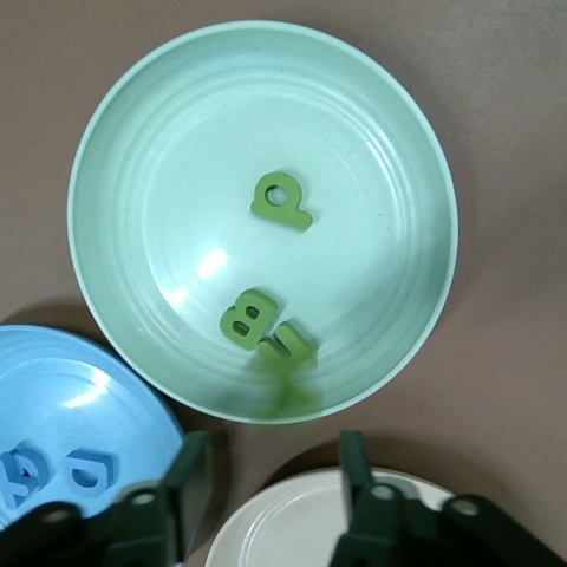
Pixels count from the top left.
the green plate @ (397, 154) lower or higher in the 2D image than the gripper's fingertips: higher
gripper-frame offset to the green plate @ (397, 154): 5.6cm to the right, then 11.6cm up, then 7.0cm forward
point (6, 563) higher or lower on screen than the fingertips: lower
